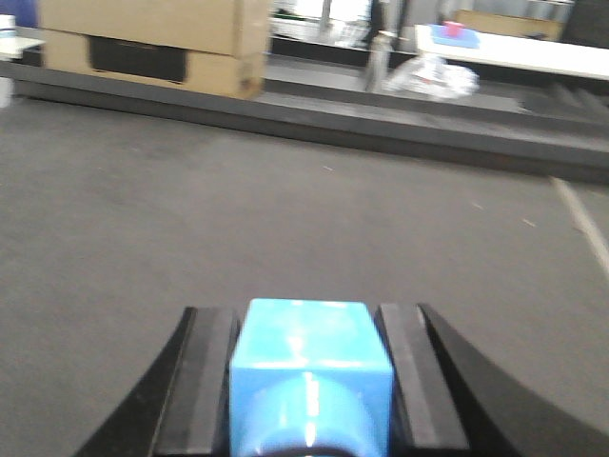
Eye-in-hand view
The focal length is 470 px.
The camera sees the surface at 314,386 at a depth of 8.9 cm.
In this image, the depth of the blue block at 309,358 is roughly 9.4 cm.
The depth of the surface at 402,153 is 107.5 cm.
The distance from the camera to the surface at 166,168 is 94.5 cm.
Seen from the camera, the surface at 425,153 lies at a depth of 106.1 cm.
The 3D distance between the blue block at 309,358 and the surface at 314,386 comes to 0.6 cm.
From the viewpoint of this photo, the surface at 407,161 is 106.8 cm away.
